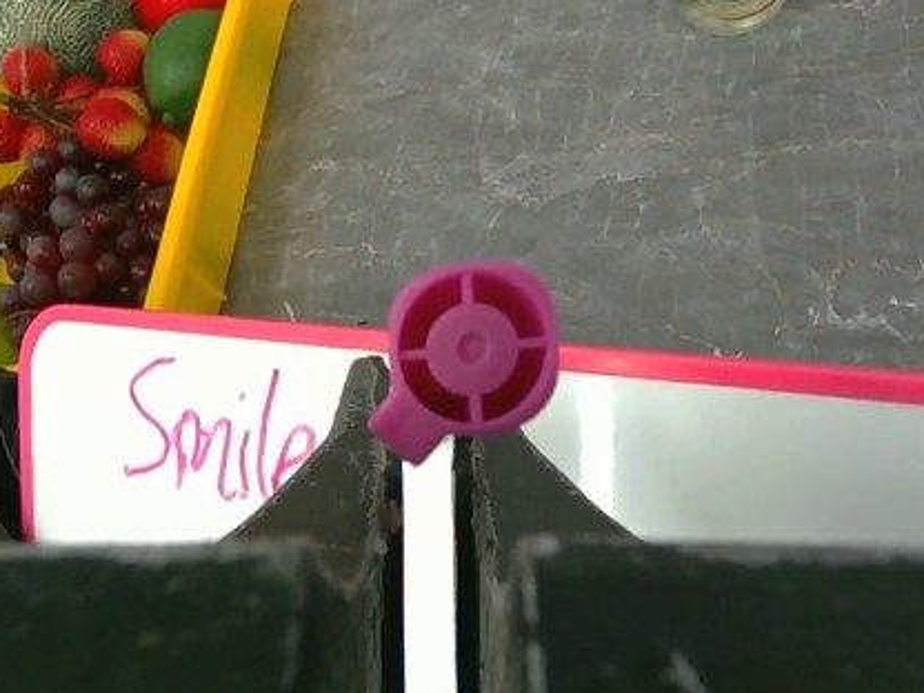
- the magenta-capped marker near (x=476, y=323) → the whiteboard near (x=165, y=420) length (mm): 202
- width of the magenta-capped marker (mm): 19
